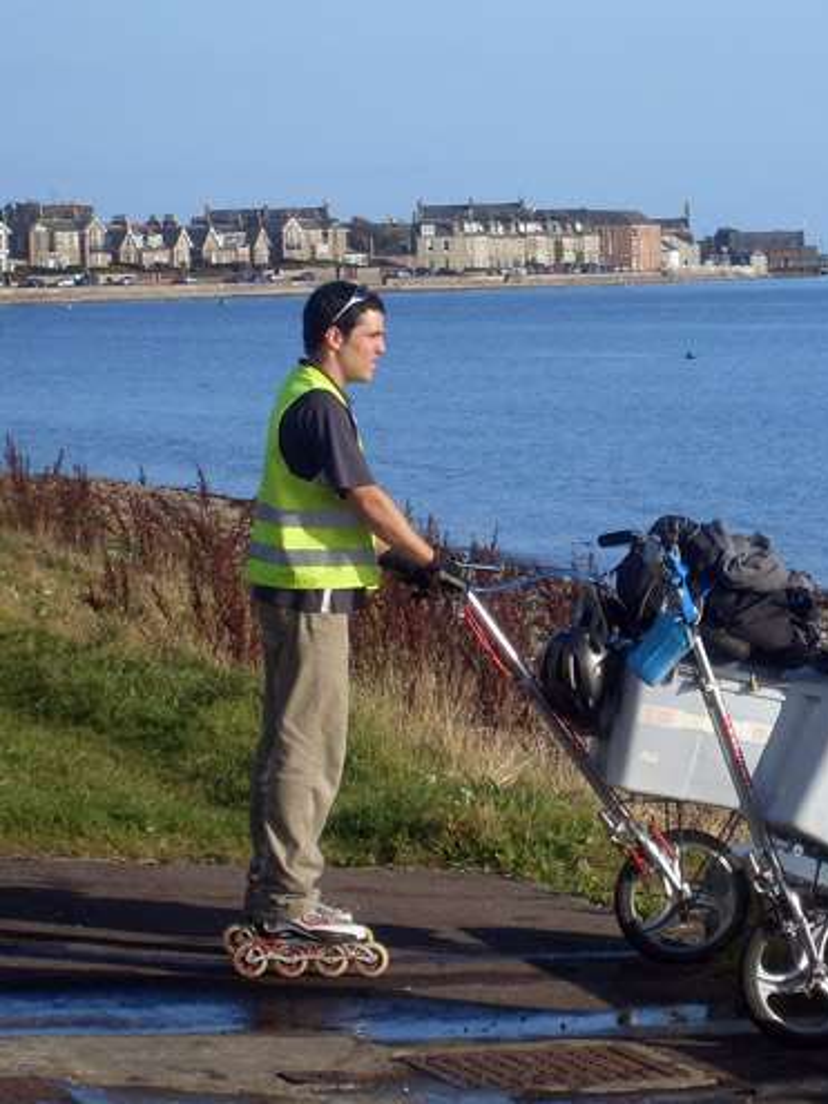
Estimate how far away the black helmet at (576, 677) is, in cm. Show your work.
Edge pixels: (579, 628), (579, 726)
Actual size ≈ 28.1 cm
Apparent size = 726 - 628 = 98 px
Focal length ≈ 4070 px
Depth = focal length * actual size / apparent size = 4070 * 28.1 / 98 = 1167.0 cm
